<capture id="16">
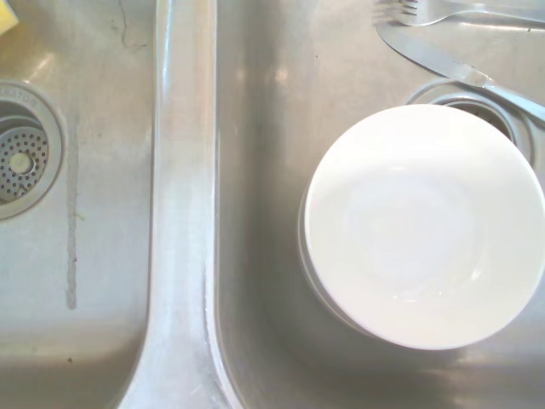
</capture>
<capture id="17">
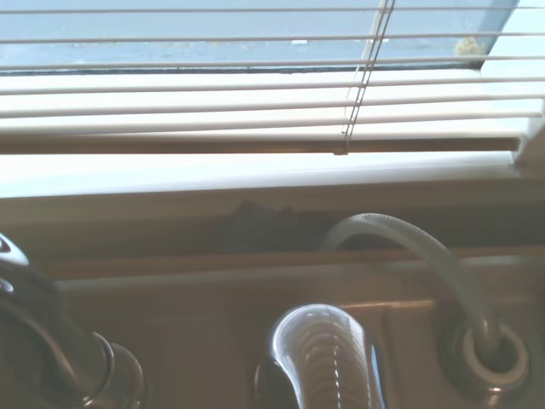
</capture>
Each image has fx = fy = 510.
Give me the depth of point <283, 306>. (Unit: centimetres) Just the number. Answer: 29.9
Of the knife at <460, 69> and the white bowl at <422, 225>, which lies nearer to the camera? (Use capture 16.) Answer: white bowl
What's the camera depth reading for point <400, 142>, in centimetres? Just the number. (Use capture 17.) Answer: 41.7
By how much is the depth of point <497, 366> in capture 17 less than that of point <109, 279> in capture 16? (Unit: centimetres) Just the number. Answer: 13.0
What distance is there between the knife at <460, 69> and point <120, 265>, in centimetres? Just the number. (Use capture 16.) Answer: 31.1
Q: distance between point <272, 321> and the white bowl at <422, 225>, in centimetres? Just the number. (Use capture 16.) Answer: 15.0
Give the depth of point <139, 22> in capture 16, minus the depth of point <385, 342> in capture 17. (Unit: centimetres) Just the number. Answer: 12.8
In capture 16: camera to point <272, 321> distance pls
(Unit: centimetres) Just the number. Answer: 39.1
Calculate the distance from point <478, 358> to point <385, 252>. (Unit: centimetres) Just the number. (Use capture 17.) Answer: 7.9
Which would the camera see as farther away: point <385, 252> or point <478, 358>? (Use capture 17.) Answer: point <385, 252>
